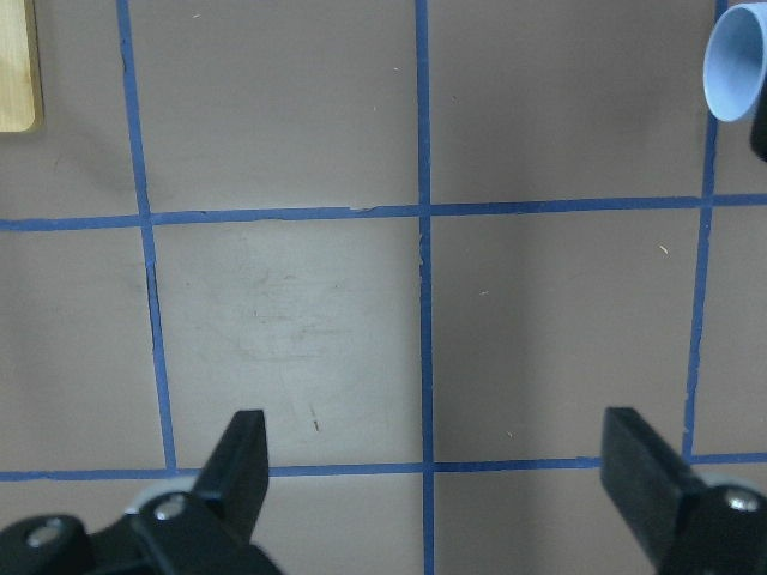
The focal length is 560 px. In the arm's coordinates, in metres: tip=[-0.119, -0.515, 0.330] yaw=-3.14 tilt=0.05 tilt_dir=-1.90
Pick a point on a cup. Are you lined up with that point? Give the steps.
Cup: at (736, 50)
Going straight down, the gripper lands at: (409, 269)
Gap right in the image ≈ 0.220 m
Gap up in the image ≈ 0.156 m
Image right, in the arm's axes = (cos(yaw), sin(yaw)) = (cos(-3.14), sin(-3.14)) = (-1.000, -0.002)
Image up, in the arm's axes = (-sin(yaw), cos(yaw)) = (0.002, -1.000)
Move = gap right * image right + gap up * image up = 0.220 * (-1.000, -0.002) + 0.156 * (0.002, -1.000) = (-0.220, -0.156) m
Goal = tip + move = (-0.119, -0.515) + (-0.220, -0.156) = (-0.339, -0.671) m
Distance to move = sqrt((-0.220)^2 + (-0.156)^2) = 0.270 m
Lined up (within 0.02 m)? 0.270 >= 0.02, so no
